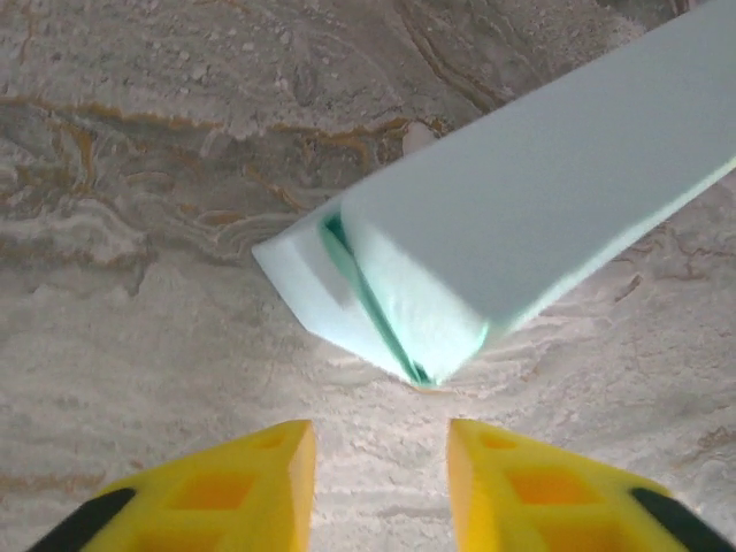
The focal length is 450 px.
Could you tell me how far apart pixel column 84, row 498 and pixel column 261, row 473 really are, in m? Approximately 0.134 meters.
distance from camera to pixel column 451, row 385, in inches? Approximately 8.4 inches.
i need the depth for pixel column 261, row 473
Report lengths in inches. Approximately 2.7 inches.
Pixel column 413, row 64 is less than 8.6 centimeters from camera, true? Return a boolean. False
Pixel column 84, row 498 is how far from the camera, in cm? Approximately 15.9 centimeters.
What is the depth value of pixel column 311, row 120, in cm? Approximately 18.7 centimeters.
